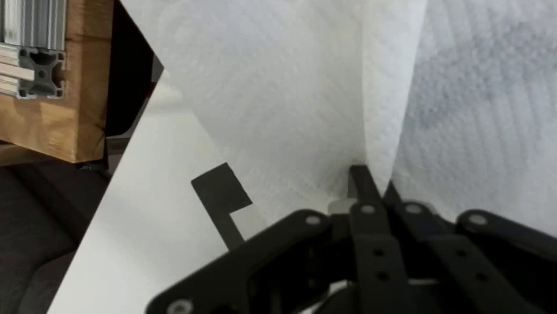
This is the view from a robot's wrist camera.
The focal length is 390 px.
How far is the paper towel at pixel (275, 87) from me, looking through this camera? 16.4 cm
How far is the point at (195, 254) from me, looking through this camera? 29.9 cm
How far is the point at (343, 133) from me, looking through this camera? 16.5 cm
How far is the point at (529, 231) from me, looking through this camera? 11.2 cm
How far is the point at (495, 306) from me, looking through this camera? 7.6 cm
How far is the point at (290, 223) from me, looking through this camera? 11.9 cm
